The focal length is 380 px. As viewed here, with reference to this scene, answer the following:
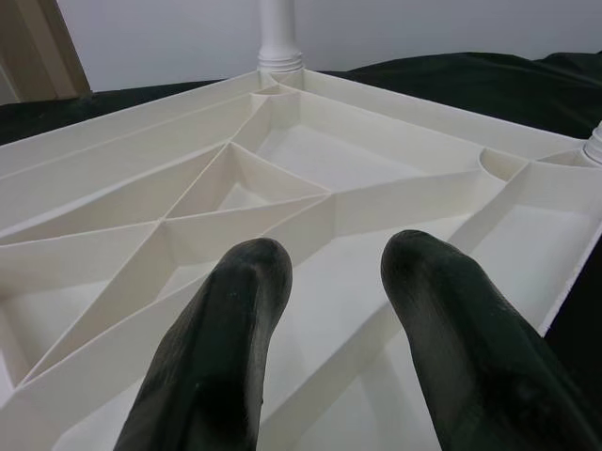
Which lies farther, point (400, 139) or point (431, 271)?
point (400, 139)

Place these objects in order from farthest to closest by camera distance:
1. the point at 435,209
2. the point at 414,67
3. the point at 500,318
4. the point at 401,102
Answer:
the point at 414,67
the point at 401,102
the point at 435,209
the point at 500,318

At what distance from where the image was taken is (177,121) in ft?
1.028

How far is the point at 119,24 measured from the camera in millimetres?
456

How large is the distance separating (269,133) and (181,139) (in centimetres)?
7.4

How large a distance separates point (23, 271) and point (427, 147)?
257 millimetres

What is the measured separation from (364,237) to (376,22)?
374mm

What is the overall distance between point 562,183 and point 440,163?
0.246ft

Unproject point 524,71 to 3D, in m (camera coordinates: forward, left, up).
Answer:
(0.459, -0.262, 0.180)

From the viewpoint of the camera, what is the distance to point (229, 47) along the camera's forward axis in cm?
48.1

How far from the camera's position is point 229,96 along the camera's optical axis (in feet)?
1.220

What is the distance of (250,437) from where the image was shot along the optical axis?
62 millimetres

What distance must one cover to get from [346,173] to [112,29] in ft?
1.198

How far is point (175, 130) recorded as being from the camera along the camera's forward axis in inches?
12.25

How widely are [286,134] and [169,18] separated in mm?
247

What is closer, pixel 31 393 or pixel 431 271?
pixel 431 271

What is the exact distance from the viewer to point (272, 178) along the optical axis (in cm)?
25.3

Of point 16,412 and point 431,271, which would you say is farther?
point 16,412

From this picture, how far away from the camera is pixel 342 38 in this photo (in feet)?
1.618

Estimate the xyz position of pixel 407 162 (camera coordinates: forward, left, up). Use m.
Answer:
(0.292, -0.078, 0.046)

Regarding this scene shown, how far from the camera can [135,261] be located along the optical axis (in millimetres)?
187

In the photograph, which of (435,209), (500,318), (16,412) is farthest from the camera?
(435,209)

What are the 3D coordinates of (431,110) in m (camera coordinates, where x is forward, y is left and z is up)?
(0.306, -0.101, 0.089)
